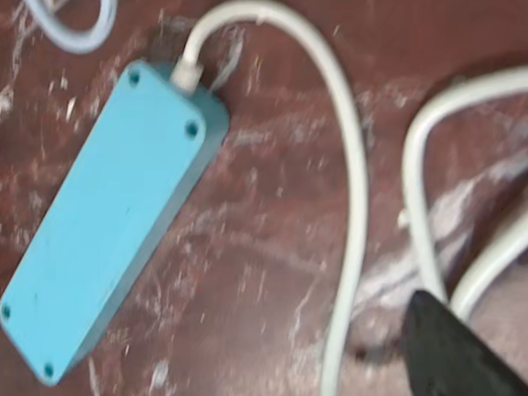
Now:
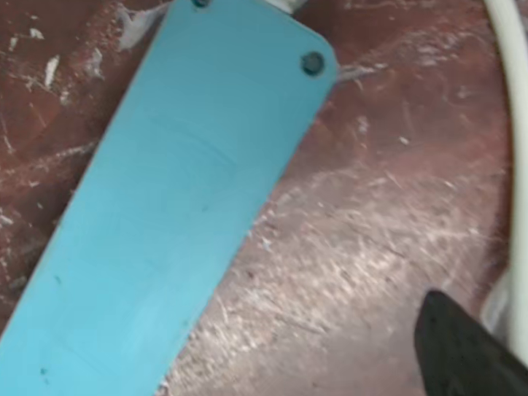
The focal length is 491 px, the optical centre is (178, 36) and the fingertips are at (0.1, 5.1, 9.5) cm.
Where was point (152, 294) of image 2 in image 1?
[93, 267]
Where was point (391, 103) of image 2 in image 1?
[273, 162]
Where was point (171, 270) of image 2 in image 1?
[105, 255]
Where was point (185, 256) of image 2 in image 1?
[114, 247]
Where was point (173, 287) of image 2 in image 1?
[106, 265]
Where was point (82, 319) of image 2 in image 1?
[58, 270]
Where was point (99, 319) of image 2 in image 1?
[67, 272]
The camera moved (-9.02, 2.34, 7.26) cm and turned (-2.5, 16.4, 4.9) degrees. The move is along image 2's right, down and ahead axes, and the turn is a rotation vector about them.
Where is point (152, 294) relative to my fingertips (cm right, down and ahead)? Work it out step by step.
Same point in image 1: (93, 267)
Lens distortion: small
With the camera's turn undone = (93, 267) rotated by (2.5, -16.4, -4.9) degrees = (-38, 274)
Parallax in x = -38 - 152 = -190 px
Pixels from centre = -38 - 178 = -216 px
Depth = (focal length * move right - pixels from centre * move ahead) / parallax = (491 * (-9.02) - (-216) * 7.26) / (-190) = (-4428.82 - (-1568.16)) / (-190) = -2860.66 / (-190) = 15.1 cm
Right of the camera ≈ -0.8 cm
Down from the camera ≈ 7.4 cm
From the fingertips = (right, down, depth) - fingertips = (-0.8, 7.4, 15.1) - (0.1, 5.1, 9.5) = (-0.9, 2.3, 5.6) cm
Between the fingers? no
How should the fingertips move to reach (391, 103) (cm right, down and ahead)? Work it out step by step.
Same point in image 1: (273, 162)
Lens distortion: small
With the camera's turn undone = (273, 162) rotated by (2.5, -16.4, -4.9) degrees = (140, 135)
Parallax in x = 140 - 391 = -251 px
Pixels from centre = 140 - 178 = -38 px
Depth = (focal length * move right - pixels from centre * move ahead) / parallax = (491 * (-9.02) - (-38) * 7.26) / (-251) = (-4428.82 - (-275.88)) / (-251) = -4152.94 / (-251) = 16.5 cm
Right of the camera ≈ 7.2 cm
Down from the camera ≈ 2.1 cm
From the fingertips = (right, down, depth) - fingertips = (7.2, 2.1, 16.5) - (0.1, 5.1, 9.5) = (7.1, -3.0, 7.0) cm
Between the fingers? no
